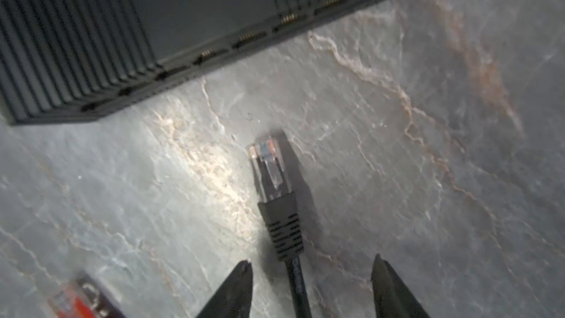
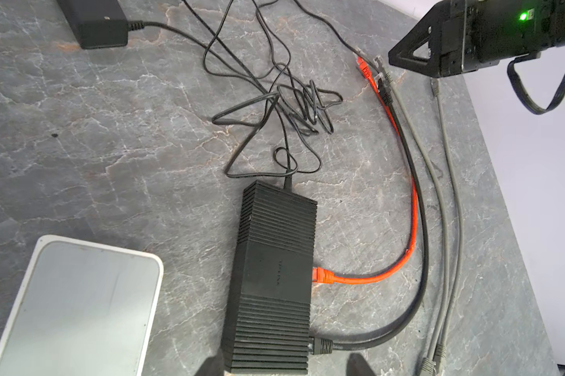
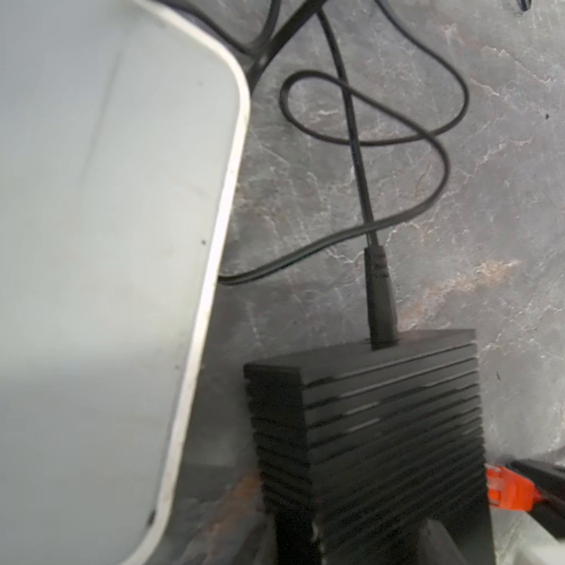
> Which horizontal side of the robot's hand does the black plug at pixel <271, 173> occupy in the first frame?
left
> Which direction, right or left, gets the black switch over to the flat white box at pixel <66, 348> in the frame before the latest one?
left
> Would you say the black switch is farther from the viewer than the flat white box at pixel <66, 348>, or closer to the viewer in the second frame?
farther
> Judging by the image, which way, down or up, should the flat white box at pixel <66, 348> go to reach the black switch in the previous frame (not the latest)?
up
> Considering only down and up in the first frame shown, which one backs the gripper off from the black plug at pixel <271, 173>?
down
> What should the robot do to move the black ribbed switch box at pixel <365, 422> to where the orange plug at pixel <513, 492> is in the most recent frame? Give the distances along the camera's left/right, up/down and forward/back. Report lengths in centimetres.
6.0 right / 3.8 down / 5.5 forward
